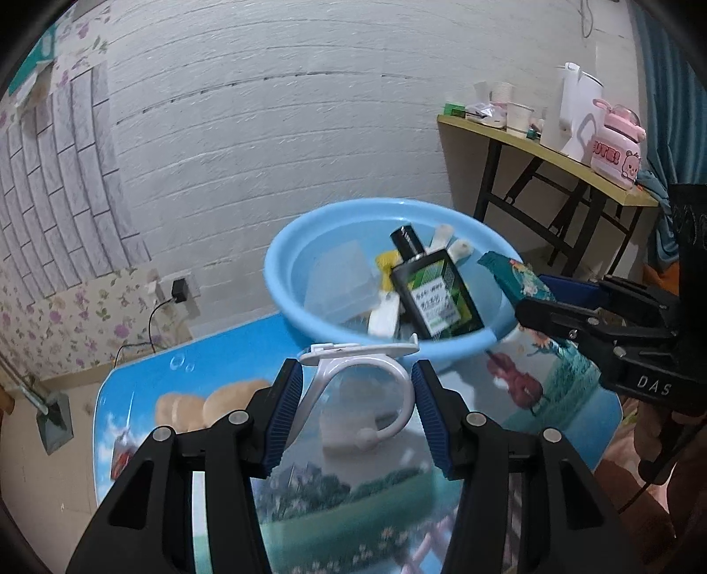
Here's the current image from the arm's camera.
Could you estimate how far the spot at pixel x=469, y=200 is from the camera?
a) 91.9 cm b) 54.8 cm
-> a) 91.9 cm
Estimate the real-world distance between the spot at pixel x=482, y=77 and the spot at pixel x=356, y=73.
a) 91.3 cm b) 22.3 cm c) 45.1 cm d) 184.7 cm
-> c) 45.1 cm
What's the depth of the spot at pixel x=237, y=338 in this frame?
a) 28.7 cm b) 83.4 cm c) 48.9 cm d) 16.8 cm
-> a) 28.7 cm
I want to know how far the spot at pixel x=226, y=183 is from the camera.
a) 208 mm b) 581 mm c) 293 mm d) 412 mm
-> b) 581 mm
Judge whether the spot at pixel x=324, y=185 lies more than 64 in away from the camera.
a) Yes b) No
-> b) No
